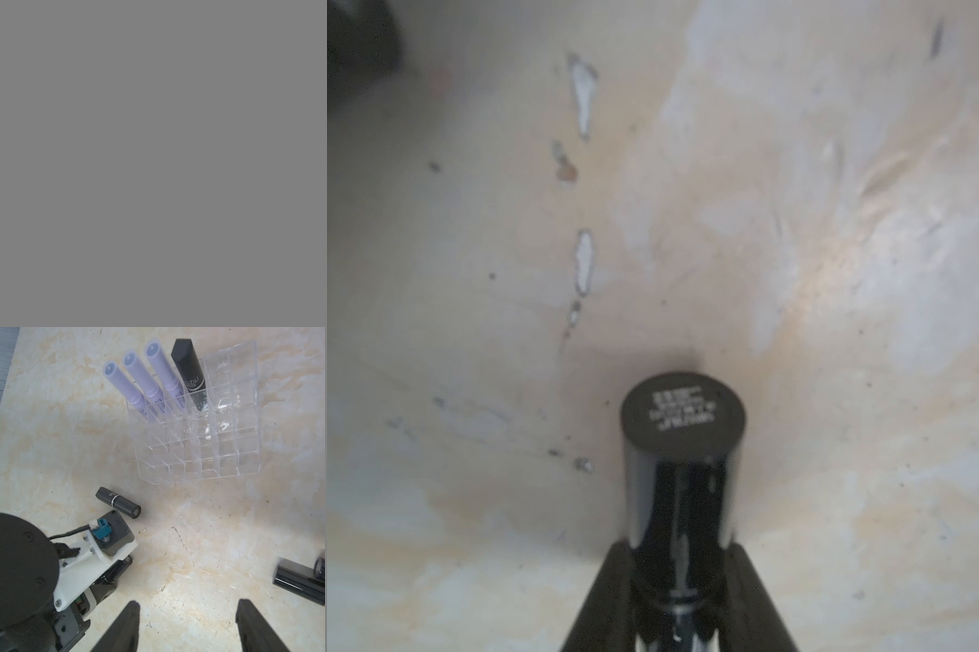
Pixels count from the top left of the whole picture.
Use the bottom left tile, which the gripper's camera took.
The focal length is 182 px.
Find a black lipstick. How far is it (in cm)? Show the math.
Pixel: (191, 375)
Endpoints: (181, 377), (201, 370)
Span in the image = √((201 - 181)² + (377 - 370)²) = 21 px
Physical span ≈ 2.0 cm
Distance = focal length × physical span / span in the image = 182 × 2.0 / 21 = 17.3 cm
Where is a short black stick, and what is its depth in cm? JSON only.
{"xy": [118, 503], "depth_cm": 25.9}
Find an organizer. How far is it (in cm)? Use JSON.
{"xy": [211, 445], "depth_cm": 23.8}
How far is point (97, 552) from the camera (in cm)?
16.9
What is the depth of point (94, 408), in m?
0.323
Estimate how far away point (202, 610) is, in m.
0.222
